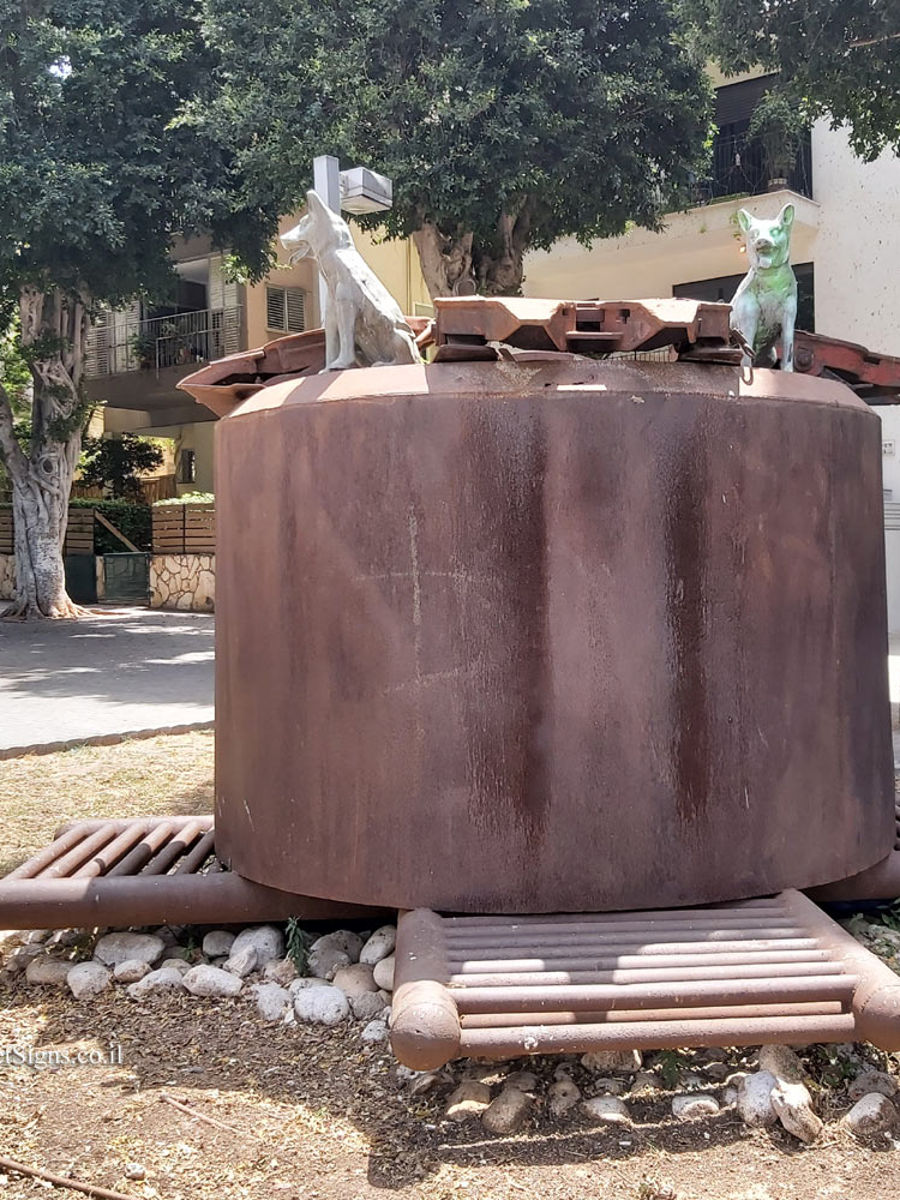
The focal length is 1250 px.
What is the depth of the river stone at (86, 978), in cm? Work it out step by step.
Opposite edges: (66, 980), (111, 980)
Real span ≈ 16.6 cm
Span in the image = 111 - 66 = 45 px
Distance = focal length · real span / span in the image = 1250 · 16.6 / 45 = 461.1 cm
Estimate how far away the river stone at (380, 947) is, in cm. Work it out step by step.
Opposite edges: (395, 927), (360, 963)
Real span ≈ 19.1 cm
Span in the image = √((395 - 360)² + (963 - 927)²) = 50 px
Distance = focal length · real span / span in the image = 1250 · 19.1 / 50 = 477.5 cm
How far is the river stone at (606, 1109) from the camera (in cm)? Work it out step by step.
Opposite edges: (581, 1106), (630, 1113)
Real span ≈ 14.2 cm
Span in the image = √((630 - 581)² + (1113 - 1106)²) = 49 px
Distance = focal length · real span / span in the image = 1250 · 14.2 / 49 = 362.2 cm
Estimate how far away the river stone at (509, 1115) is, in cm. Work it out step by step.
Opposite edges: (483, 1112), (530, 1112)
Real span ≈ 13.3 cm
Span in the image = 530 - 483 = 47 px
Distance = focal length · real span / span in the image = 1250 · 13.3 / 47 = 353.7 cm
